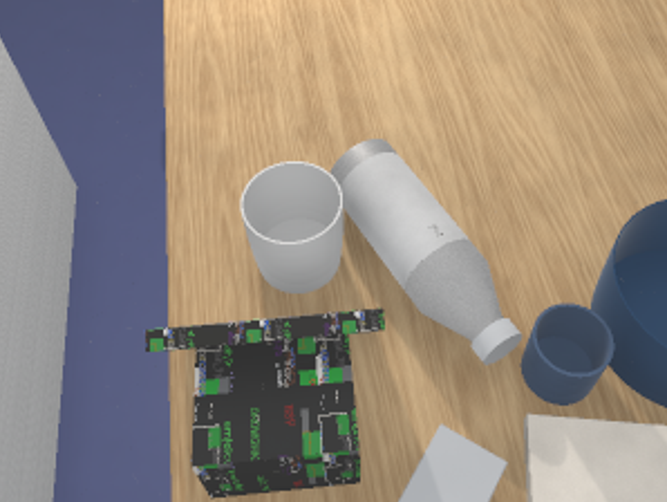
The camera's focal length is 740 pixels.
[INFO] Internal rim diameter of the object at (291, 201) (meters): 0.063 m
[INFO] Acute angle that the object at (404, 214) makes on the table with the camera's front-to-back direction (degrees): 27°
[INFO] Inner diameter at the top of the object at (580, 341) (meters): 0.044 m
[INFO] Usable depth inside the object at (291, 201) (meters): 0.062 m
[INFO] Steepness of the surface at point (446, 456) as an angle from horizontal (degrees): 0°
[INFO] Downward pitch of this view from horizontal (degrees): 58°
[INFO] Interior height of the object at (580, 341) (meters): 0.042 m
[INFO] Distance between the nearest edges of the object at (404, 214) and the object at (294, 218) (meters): 0.010 m
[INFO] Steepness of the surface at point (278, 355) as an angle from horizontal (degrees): 0°
